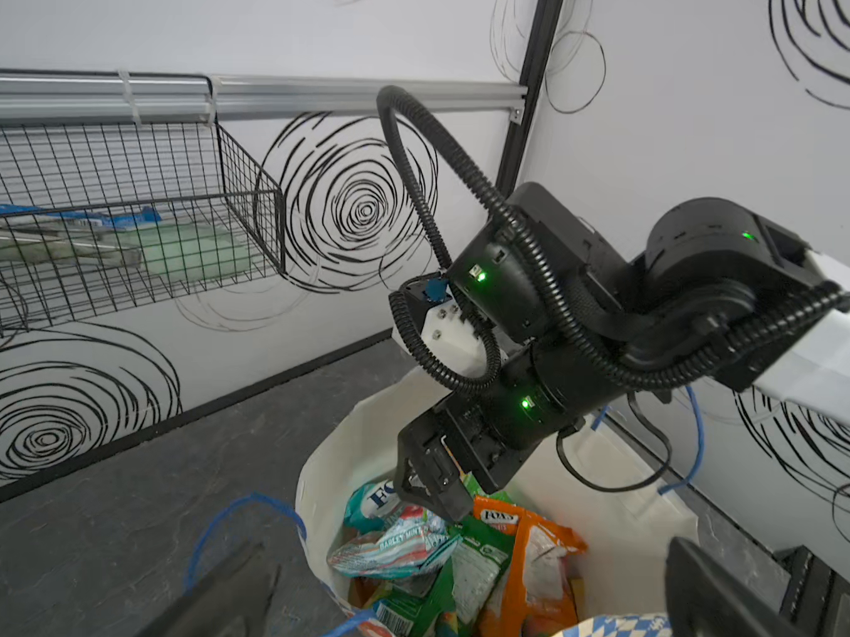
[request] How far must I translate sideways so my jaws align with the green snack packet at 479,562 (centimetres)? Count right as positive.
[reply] 1.4
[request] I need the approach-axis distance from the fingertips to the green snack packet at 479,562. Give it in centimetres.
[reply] 22.1
